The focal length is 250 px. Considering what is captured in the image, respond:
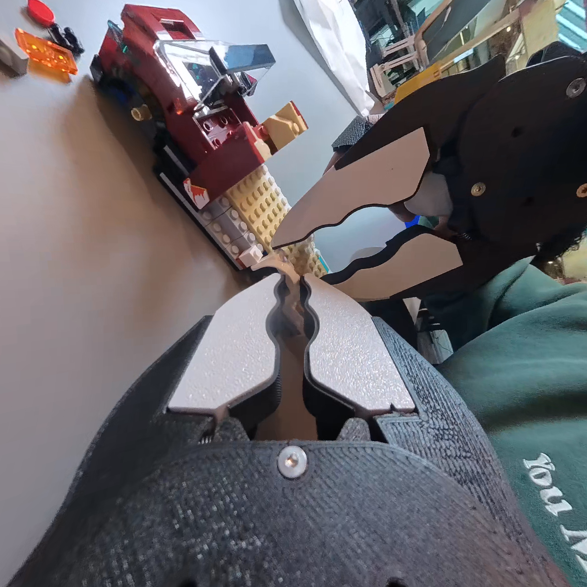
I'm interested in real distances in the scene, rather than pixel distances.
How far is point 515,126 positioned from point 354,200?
0.068 meters

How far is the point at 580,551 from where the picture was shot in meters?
0.141

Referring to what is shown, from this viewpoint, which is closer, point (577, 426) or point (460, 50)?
point (577, 426)

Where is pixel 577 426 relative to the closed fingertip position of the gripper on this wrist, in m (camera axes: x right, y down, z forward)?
(0.217, 0.110, 0.044)

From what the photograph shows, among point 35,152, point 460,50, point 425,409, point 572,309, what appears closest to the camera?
point 425,409

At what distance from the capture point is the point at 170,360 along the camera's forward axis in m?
0.076

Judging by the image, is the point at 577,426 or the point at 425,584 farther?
the point at 577,426

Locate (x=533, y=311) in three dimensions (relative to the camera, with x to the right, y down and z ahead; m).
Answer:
(0.269, 0.020, 0.276)

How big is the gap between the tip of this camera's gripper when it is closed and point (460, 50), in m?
5.527

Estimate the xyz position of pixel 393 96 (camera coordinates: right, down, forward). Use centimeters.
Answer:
(37.3, -73.1, 91.5)

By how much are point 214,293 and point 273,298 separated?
51 millimetres

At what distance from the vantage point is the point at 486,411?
0.221 meters

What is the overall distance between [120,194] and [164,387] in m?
0.094

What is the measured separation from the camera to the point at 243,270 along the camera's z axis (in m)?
0.162

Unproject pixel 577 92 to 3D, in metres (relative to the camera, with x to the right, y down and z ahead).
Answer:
(0.108, -0.077, 0.094)

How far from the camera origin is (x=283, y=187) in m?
0.219

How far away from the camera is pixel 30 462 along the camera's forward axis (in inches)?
3.01

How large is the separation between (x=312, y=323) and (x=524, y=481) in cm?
21.4

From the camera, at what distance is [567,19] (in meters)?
3.839

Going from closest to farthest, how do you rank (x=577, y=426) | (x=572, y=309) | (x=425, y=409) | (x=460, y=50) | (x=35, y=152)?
(x=425, y=409) < (x=35, y=152) < (x=577, y=426) < (x=572, y=309) < (x=460, y=50)

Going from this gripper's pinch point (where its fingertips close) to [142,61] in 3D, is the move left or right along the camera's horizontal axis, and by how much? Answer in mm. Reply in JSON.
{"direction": "left", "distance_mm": 61}

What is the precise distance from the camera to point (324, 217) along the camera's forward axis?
0.132 metres

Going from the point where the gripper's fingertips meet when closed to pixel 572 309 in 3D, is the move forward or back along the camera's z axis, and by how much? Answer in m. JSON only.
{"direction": "forward", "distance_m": 0.114}

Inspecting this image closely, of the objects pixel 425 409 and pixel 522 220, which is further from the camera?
pixel 522 220

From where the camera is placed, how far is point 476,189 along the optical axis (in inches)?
4.50

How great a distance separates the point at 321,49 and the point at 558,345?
0.457 metres
